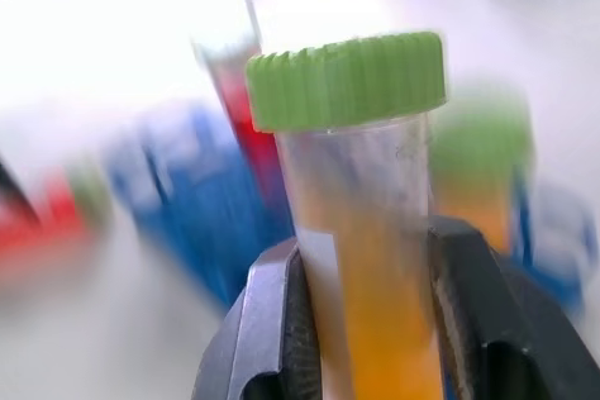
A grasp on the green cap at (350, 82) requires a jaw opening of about 1.1 centimeters.
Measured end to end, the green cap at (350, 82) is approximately 3.0 centimeters.
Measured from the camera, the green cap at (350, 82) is 7.0 centimeters away.
